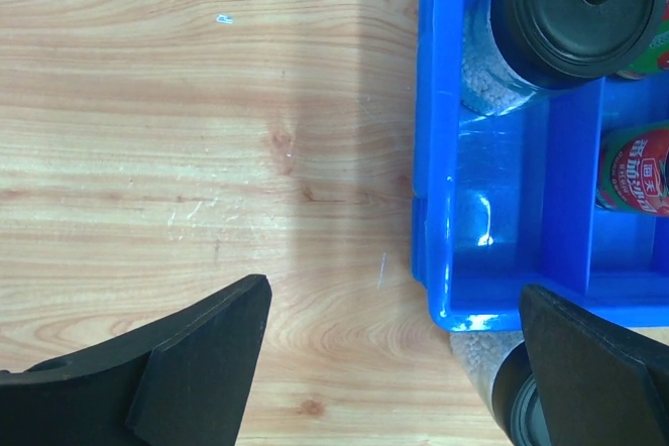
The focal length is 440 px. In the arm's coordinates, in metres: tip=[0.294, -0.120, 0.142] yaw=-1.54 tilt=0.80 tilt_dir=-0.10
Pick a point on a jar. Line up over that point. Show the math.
Jar: at (551, 39)
Going straight down, the gripper lands at: (367, 248)
Offset right in the image ~ 0.060 m
Offset up in the image ~ 0.092 m
Image right, in the arm's axes = (cos(yaw), sin(yaw)) = (cos(-1.54), sin(-1.54)) = (0.031, -1.000)
Image up, in the arm's axes = (-sin(yaw), cos(yaw)) = (1.000, 0.031)
Move = offset right * image right + offset up * image up = 0.060 * (0.031, -1.000) + 0.092 * (1.000, 0.031) = (0.094, -0.057) m
Goal = tip + move = (0.294, -0.120) + (0.094, -0.057) = (0.388, -0.177) m
Length of the move = sqrt(0.094**2 + (-0.057)**2) = 0.110 m
Lined up already (within 0.02 m)? 0.110 >= 0.02, so no
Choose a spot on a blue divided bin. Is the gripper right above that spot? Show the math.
Blue divided bin: at (513, 229)
Going straight down, the gripper lands at: (367, 248)
Offset right in the image ~ 0.094 m
Offset up in the image ~ 0.013 m
Image right, in the arm's axes = (cos(yaw), sin(yaw)) = (cos(-1.54), sin(-1.54)) = (0.031, -1.000)
Image up, in the arm's axes = (-sin(yaw), cos(yaw)) = (1.000, 0.031)
Move = offset right * image right + offset up * image up = 0.094 * (0.031, -1.000) + 0.013 * (1.000, 0.031) = (0.016, -0.094) m
Goal = tip + move = (0.294, -0.120) + (0.016, -0.094) = (0.310, -0.214) m
Length of the move = sqrt(0.016**2 + (-0.094)**2) = 0.095 m
Lined up (within 0.02 m)? 0.095 >= 0.02, so no
